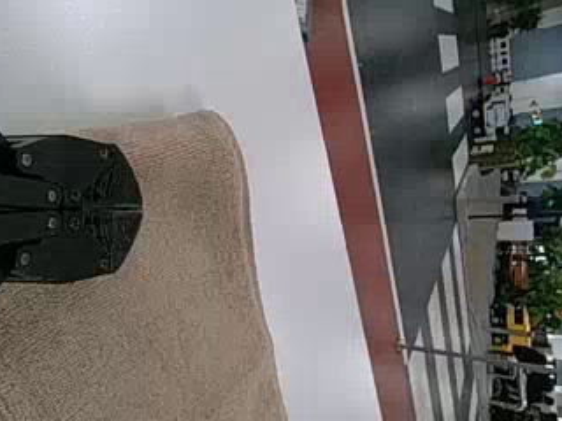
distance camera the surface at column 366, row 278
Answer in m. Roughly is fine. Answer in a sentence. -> As far as I can tell, the surface at column 366, row 278 is 2.8 metres from the camera.
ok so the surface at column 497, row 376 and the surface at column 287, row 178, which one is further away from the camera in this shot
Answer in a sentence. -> Of the surface at column 497, row 376 and the surface at column 287, row 178, the one sitting further away is the surface at column 497, row 376.
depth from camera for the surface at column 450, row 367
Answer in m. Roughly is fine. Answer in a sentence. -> The camera sees the surface at column 450, row 367 at a depth of 5.4 metres.
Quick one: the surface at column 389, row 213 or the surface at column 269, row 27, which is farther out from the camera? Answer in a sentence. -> Between the surface at column 269, row 27 and the surface at column 389, row 213, the object deeper in the scene is the surface at column 389, row 213.
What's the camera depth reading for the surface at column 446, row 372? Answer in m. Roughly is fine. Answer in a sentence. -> From the lens, the surface at column 446, row 372 is about 5.1 metres away.
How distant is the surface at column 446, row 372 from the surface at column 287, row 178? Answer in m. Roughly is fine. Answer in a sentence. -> The segment joining the surface at column 287, row 178 and the surface at column 446, row 372 has a length of 5.7 metres.
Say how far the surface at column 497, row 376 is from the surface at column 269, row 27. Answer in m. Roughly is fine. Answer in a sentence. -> Taking depth into account, the surface at column 497, row 376 and the surface at column 269, row 27 are 9.1 metres apart.
